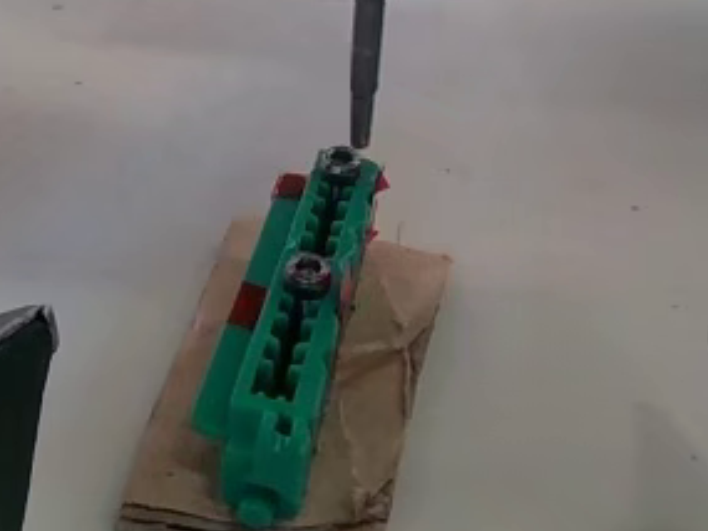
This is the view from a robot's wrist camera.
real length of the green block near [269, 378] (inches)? About 1.8 inches.
